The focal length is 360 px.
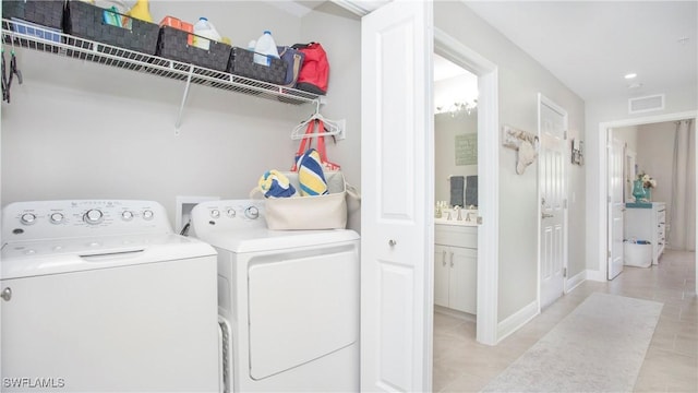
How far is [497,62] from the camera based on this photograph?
2.65 metres

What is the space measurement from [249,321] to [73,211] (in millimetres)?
844

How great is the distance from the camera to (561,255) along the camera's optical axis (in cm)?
377

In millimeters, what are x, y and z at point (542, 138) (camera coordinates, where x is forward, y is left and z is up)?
(3359, -1815, 547)

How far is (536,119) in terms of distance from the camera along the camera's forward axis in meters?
3.24

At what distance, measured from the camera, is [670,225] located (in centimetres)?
685

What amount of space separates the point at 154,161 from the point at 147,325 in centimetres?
99

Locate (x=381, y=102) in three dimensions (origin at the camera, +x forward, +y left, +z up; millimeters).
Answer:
(1656, -149, 436)

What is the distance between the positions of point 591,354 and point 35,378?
2.89 metres

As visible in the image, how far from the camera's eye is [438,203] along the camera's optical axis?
136 inches

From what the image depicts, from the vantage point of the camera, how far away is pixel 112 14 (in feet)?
4.65

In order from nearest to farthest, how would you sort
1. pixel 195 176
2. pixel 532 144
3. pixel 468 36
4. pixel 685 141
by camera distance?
pixel 195 176
pixel 468 36
pixel 532 144
pixel 685 141

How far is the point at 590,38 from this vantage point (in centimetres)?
280

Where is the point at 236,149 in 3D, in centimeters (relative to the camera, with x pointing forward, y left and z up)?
(215, 68, 28)

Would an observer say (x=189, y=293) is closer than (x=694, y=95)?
Yes

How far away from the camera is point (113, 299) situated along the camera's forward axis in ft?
3.56

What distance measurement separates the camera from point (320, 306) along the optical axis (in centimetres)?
158

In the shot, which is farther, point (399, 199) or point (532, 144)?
point (532, 144)

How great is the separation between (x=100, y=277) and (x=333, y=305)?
2.99ft

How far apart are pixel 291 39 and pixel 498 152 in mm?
1647

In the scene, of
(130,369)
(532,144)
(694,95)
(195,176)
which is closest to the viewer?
(130,369)

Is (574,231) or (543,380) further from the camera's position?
(574,231)

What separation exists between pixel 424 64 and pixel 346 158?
2.30 feet
